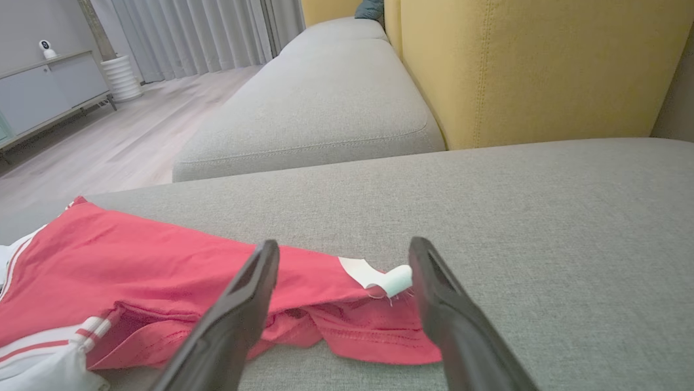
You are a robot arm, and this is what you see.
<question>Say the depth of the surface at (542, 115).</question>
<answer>~50.2 centimeters</answer>
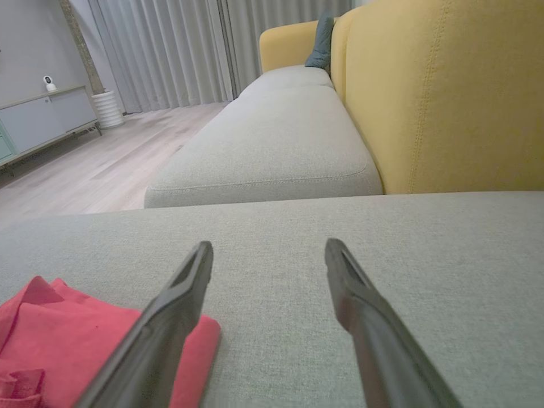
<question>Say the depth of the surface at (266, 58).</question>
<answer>~265.1 centimeters</answer>
